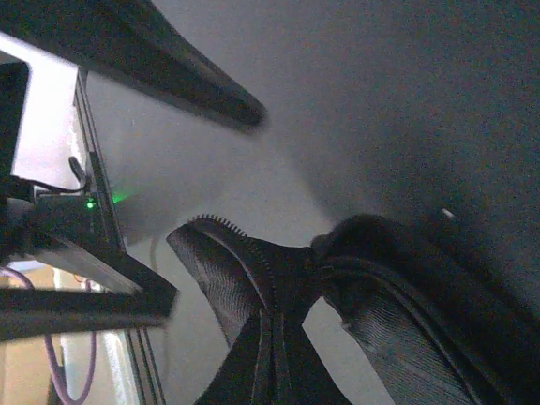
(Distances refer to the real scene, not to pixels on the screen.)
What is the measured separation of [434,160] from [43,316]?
0.121 meters

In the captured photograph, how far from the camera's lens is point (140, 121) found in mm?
336

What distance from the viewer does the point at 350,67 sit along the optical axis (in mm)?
136

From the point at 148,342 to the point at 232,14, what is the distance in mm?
265

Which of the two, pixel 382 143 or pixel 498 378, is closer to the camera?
pixel 498 378

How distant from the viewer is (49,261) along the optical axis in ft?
0.444

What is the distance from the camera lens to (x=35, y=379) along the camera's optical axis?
2.807 metres

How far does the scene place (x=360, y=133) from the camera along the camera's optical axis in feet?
0.433

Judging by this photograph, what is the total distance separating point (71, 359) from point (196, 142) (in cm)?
58.7

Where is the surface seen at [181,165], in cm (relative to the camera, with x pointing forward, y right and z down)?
(25.9, -6.3, -2.6)

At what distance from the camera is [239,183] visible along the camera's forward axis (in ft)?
0.644

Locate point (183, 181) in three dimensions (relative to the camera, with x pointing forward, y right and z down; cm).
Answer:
(25.7, -6.1, -1.5)

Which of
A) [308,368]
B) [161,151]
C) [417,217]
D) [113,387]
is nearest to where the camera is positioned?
[308,368]

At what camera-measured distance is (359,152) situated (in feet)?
0.434

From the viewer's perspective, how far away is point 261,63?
0.595ft

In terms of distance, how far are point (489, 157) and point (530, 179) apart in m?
0.011

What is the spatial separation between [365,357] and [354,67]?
0.341 feet

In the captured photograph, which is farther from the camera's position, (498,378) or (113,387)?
(113,387)

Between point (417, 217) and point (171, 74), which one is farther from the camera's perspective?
point (417, 217)

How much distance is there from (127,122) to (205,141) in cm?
18.3

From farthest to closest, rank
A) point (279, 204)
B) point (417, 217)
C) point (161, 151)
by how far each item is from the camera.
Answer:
point (161, 151)
point (279, 204)
point (417, 217)

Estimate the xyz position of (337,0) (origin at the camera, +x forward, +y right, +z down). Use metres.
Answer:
(0.141, 0.026, -0.078)

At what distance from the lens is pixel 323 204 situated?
0.146m
